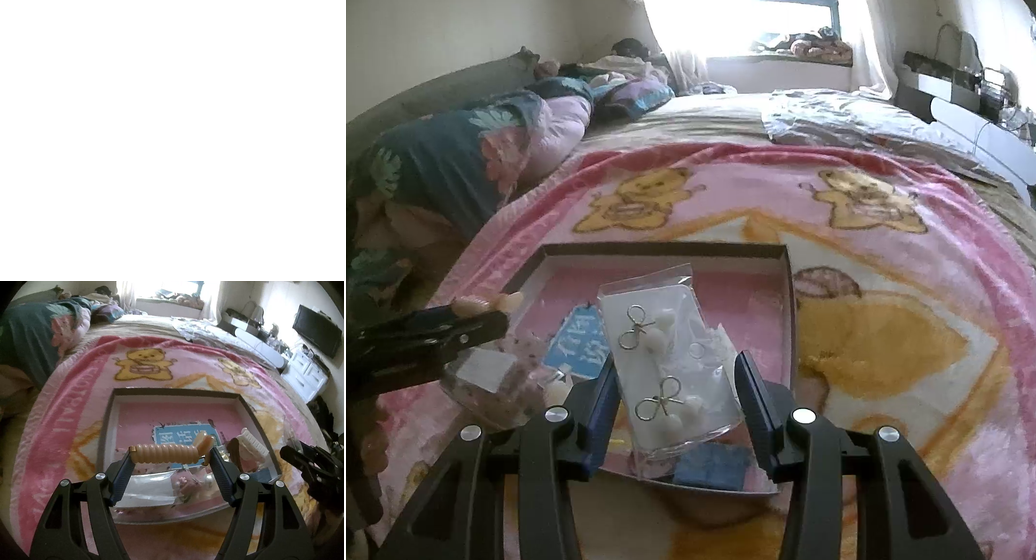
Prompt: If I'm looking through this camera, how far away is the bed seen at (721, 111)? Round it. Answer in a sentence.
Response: The z-distance from the camera to the bed seen at (721, 111) is 101 centimeters.

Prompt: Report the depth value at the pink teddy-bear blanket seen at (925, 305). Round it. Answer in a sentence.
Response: The pink teddy-bear blanket seen at (925, 305) lies at roughly 24 centimeters from the camera.

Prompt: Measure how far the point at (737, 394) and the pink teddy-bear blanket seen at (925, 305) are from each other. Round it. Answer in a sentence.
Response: The pink teddy-bear blanket seen at (925, 305) lies at a distance from the point at (737, 394) of about 27 centimeters.

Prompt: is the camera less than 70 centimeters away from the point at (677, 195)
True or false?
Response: True.

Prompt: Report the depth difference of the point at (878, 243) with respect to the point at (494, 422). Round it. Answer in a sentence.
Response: The point at (878, 243) sits deeper in the scene than the point at (494, 422), by 15 centimeters.

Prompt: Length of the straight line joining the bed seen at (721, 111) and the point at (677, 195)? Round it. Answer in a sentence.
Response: Measured point to point, the bed seen at (721, 111) and the point at (677, 195) are 76 centimeters apart.

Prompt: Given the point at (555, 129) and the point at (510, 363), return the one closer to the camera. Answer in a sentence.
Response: In the comparison between the point at (555, 129) and the point at (510, 363), the closer to the camera is the point at (510, 363).

